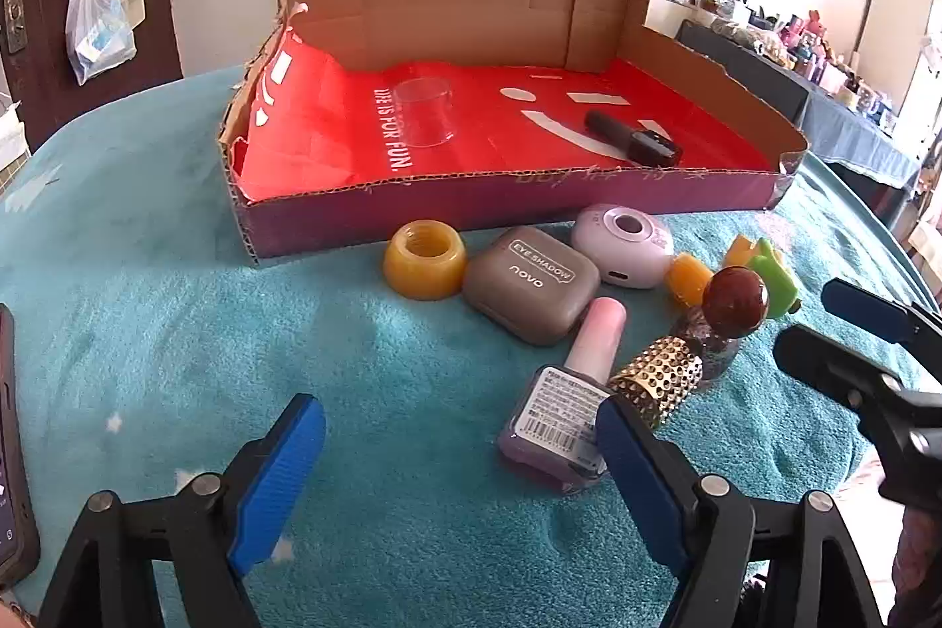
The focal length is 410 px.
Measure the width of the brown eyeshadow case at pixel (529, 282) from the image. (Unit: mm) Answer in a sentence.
The span of the brown eyeshadow case at pixel (529, 282) from edge to edge is 46 millimetres.
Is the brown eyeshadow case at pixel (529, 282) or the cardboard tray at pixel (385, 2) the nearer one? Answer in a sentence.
In the comparison between the brown eyeshadow case at pixel (529, 282) and the cardboard tray at pixel (385, 2), the closer to the camera is the brown eyeshadow case.
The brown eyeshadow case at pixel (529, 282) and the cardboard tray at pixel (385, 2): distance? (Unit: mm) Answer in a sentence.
Going straight from the brown eyeshadow case at pixel (529, 282) to the cardboard tray at pixel (385, 2) covers 314 millimetres.
